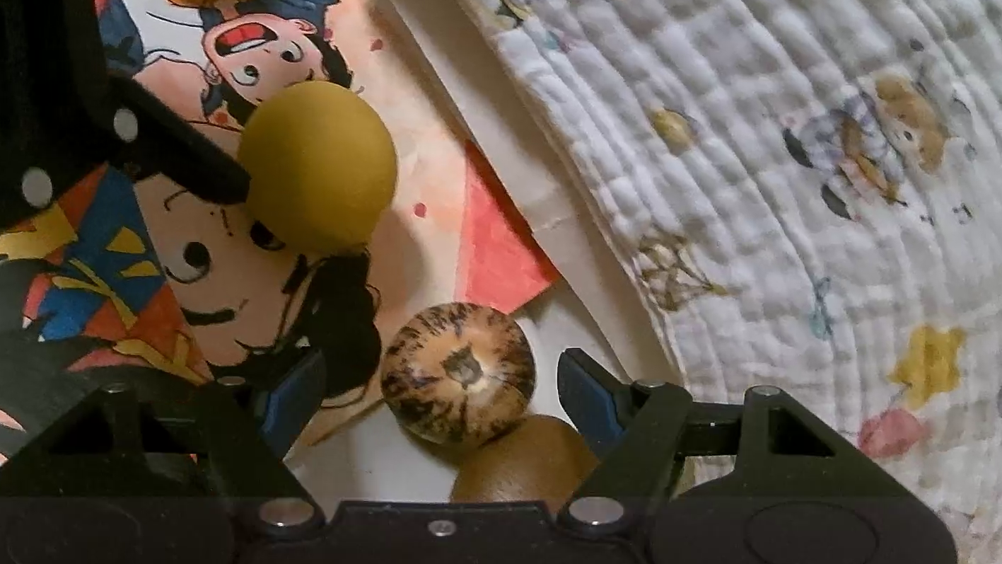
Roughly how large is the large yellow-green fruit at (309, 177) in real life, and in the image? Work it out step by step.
Physical size ≈ 5.5 cm
Edge pixels: (275, 236), (357, 96)
Size in pixels = √((357 - 275)² + (236 - 96)²) = 162 px
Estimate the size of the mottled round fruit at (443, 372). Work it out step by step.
Physical size ≈ 4.9 cm
Edge pixels: (382, 367), (535, 380)
Size in pixels = √((535 - 382)² + (380 - 367)²) = 154 px
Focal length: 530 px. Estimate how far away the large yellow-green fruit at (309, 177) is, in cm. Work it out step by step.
Distance from the camera = focal length · physical size / size in pixels = 530 · 5.5 / 162 = 18.0 cm
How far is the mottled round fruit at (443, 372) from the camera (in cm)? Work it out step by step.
Distance from the camera = focal length · physical size / size in pixels = 530 · 4.9 / 154 = 16.9 cm
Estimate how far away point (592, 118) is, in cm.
18.4
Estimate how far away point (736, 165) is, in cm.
15.6
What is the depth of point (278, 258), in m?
0.186
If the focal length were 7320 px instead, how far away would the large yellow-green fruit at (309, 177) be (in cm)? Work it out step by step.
Distance from the camera = focal length · physical size / size in pixels = 7320 · 5.5 / 162 = 248.5 cm
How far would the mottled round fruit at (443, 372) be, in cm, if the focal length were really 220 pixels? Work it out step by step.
Distance from the camera = focal length · physical size / size in pixels = 220 · 4.9 / 154 = 7.0 cm
